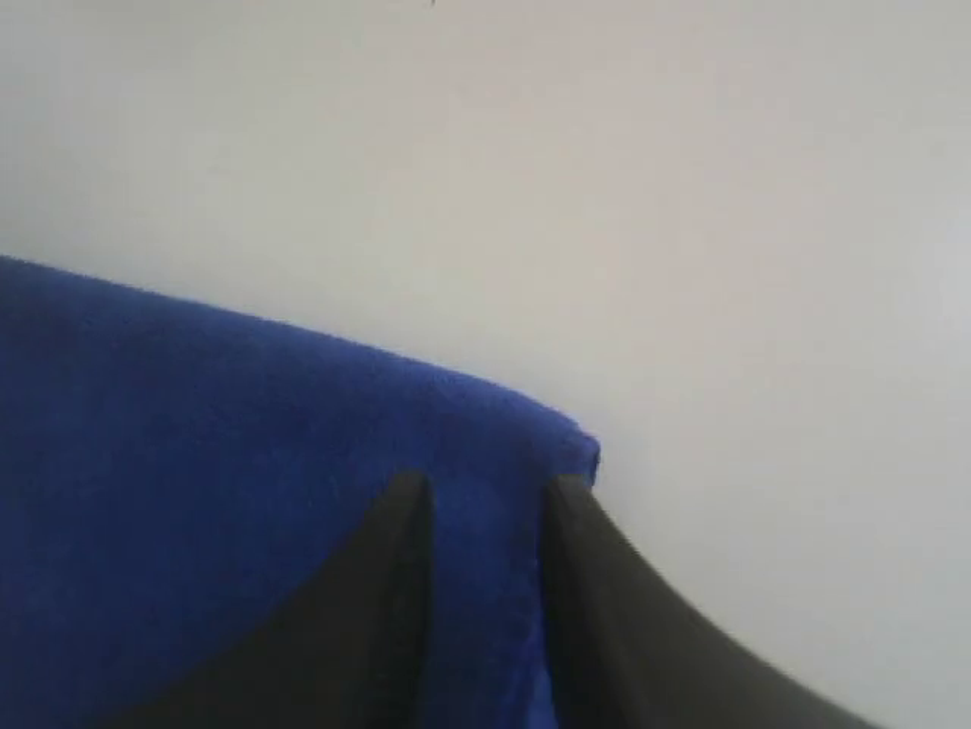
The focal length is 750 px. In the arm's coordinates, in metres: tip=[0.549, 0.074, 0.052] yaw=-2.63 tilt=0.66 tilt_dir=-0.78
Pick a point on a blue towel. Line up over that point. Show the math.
Blue towel: at (193, 448)
Spot straight below the gripper: (509, 534)
Offset right in the picture ≈ -0.072 m
Offset up in the picture ≈ 0.017 m
Picture right, in the arm's axes = (cos(yaw), sin(yaw)) = (cos(-2.63), sin(-2.63)) = (-0.872, -0.490)
Picture up, in the arm's axes = (-sin(yaw), cos(yaw)) = (0.490, -0.872)
Move = offset right × picture right + offset up × picture up = -0.072 × (-0.872, -0.490) + 0.017 × (0.490, -0.872) = (0.071, 0.020) m
Target = tip + move = (0.549, 0.074) + (0.071, 0.020) = (0.620, 0.094) m
Distance to move = √(0.071² + 0.020²) = 0.074 m
Lined up before the move (within 0.02 m)? 0.074 ≥ 0.02, so no
